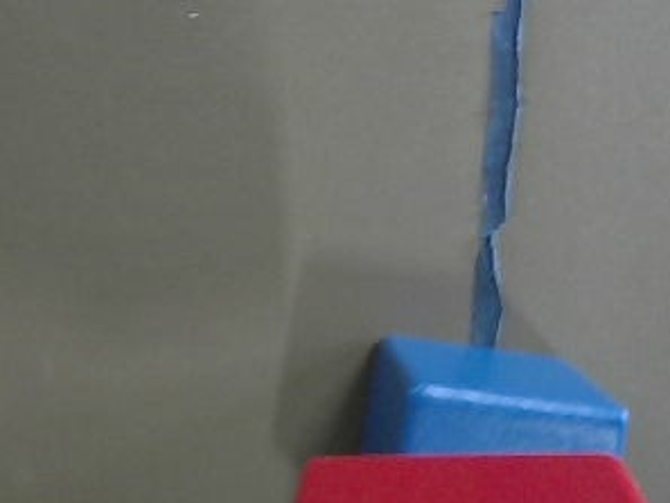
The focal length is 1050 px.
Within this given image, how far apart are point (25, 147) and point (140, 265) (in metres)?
0.04

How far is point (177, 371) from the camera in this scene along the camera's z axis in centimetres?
27.1

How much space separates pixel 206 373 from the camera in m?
0.27

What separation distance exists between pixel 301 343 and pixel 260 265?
0.02 metres

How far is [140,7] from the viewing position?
0.845 ft

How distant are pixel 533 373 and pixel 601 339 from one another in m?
0.04

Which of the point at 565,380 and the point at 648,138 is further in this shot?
the point at 648,138

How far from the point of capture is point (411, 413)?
0.23m

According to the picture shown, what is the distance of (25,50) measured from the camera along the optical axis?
256mm

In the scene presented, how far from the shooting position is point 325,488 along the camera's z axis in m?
0.16

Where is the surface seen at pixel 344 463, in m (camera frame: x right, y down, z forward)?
(0.002, 0.033, 0.165)

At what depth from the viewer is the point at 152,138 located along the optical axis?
262 mm

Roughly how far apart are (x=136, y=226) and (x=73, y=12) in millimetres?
55

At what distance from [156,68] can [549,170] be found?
0.342ft

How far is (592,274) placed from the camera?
0.915 feet

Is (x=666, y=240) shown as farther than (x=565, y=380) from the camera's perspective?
Yes

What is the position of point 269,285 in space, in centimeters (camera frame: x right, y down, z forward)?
(-1.7, 0.8, 27.0)

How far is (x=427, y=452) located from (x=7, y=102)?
5.12 inches

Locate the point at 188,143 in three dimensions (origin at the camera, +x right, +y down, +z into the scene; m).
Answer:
(-0.037, -0.027, 0.263)

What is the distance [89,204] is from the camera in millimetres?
263
